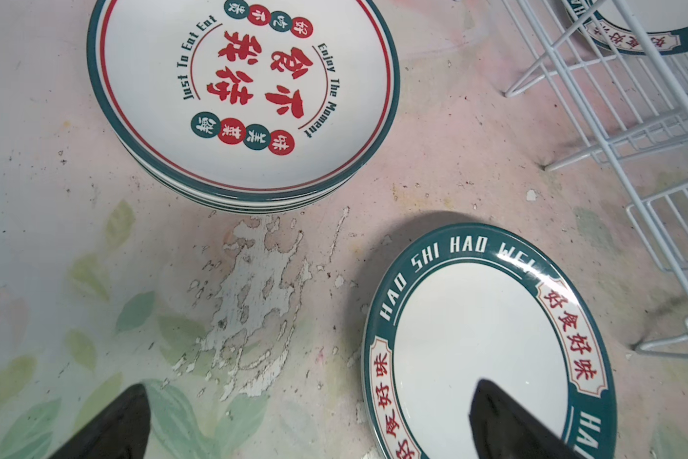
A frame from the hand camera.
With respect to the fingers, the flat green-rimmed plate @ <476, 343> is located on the right.
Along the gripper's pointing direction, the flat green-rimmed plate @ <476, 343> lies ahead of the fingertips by 4.3 inches.
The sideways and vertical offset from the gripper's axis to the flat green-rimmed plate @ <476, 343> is 4.9 inches to the right and 4.0 inches down.
